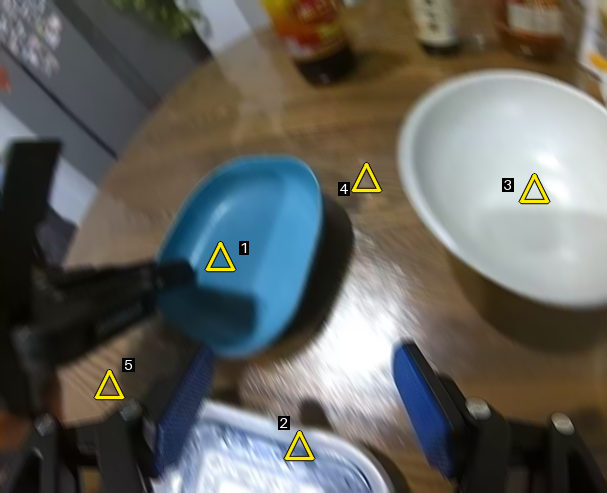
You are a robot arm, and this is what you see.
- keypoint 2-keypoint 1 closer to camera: keypoint 2
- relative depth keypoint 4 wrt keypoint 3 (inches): 2.4
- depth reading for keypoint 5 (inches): 8.6
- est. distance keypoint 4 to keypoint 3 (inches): 4.5
